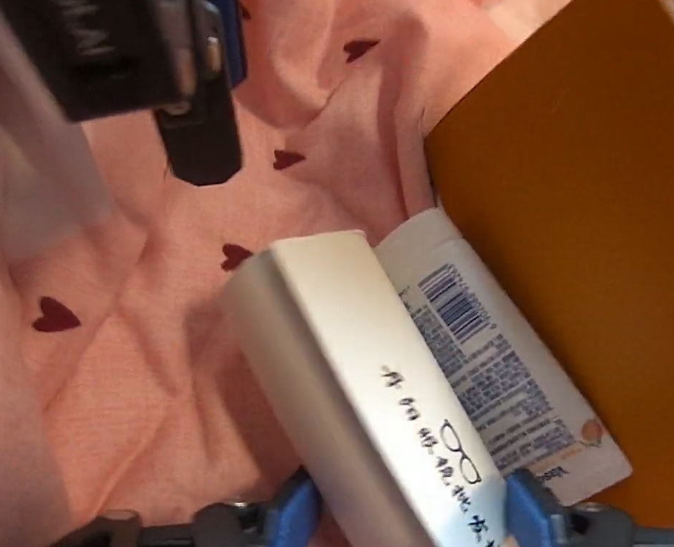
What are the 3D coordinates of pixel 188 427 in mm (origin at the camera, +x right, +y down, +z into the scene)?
(-47, 46, 160)

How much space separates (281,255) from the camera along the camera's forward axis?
12.4cm

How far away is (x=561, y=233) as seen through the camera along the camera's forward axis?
0.552 feet

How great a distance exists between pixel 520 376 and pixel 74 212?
0.481 ft

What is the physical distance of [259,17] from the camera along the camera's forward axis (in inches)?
7.64

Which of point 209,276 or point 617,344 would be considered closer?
point 617,344

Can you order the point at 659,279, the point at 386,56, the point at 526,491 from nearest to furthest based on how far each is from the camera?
the point at 526,491 < the point at 659,279 < the point at 386,56

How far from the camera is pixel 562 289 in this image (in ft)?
0.563

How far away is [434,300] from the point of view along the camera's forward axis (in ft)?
0.607

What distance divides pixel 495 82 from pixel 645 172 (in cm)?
6.8

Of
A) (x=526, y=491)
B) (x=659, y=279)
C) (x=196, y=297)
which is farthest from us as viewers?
(x=196, y=297)

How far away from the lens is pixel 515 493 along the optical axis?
4.35 inches

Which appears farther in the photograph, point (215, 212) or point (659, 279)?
point (215, 212)

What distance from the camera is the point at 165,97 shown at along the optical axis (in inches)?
2.81

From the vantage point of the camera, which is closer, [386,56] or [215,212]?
[215,212]

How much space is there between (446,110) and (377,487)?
15.4 centimetres

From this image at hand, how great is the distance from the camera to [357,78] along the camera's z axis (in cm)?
21.3

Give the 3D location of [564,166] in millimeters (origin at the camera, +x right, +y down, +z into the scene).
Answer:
(72, -36, 163)

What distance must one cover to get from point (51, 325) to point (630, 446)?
184 millimetres

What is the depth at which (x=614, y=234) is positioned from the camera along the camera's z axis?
150 millimetres

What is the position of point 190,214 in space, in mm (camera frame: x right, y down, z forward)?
(-51, -21, 182)

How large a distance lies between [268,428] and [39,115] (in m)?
0.115

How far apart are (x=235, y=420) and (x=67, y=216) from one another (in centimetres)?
8.0
